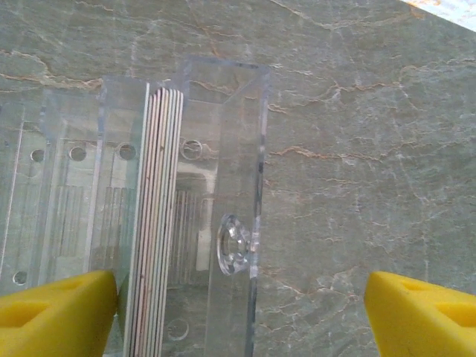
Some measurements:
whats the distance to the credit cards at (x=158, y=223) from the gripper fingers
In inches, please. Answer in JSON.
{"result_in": 1.4}

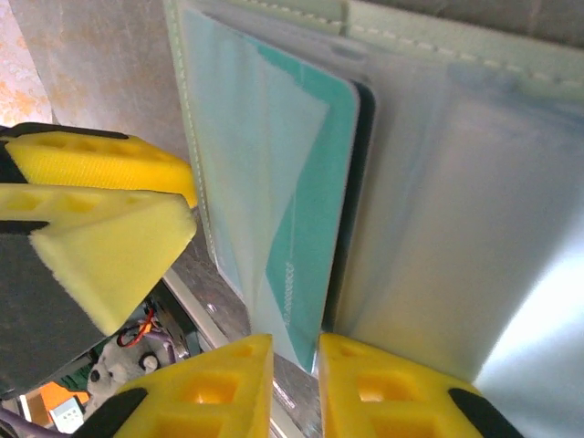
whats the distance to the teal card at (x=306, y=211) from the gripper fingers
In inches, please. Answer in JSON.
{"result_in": 1.6}

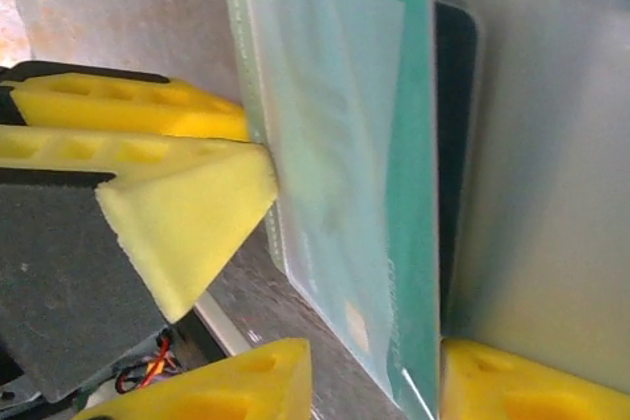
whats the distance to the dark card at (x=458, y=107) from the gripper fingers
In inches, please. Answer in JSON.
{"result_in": 1.9}

